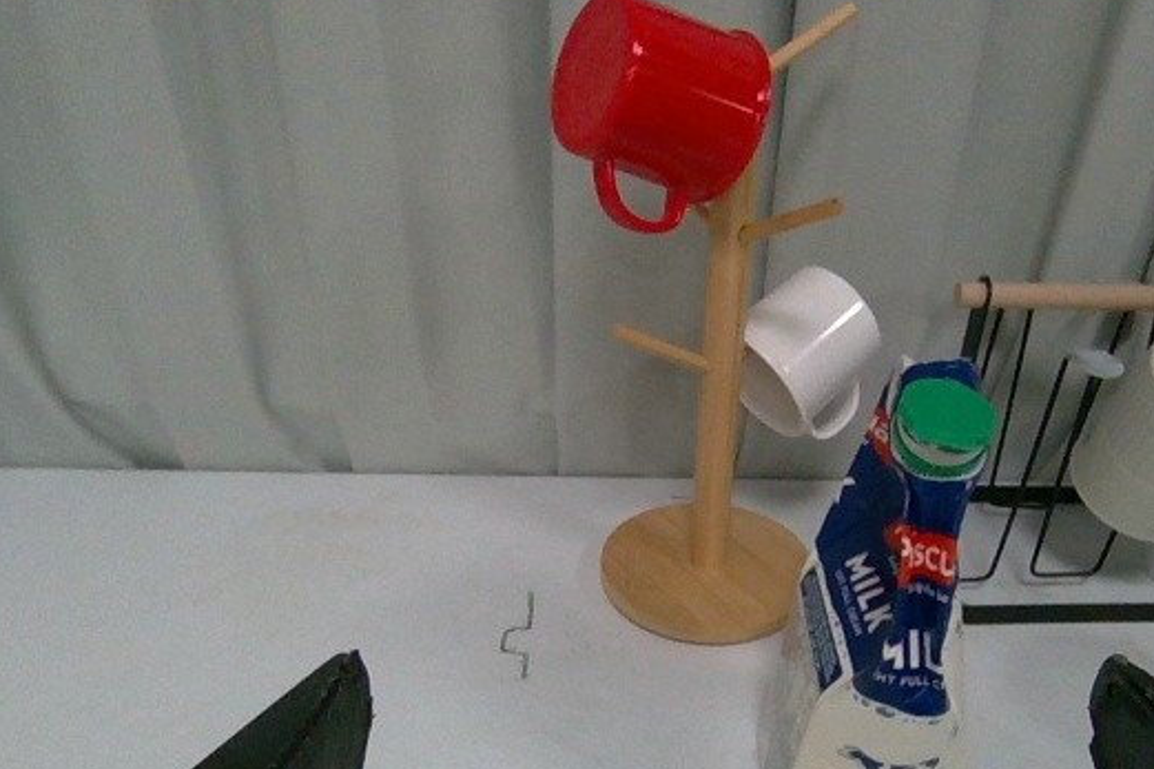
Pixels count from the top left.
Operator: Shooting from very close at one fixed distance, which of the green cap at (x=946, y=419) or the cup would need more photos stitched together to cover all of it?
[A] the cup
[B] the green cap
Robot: [A] the cup
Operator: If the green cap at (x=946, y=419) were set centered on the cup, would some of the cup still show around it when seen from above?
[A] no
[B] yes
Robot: [B] yes
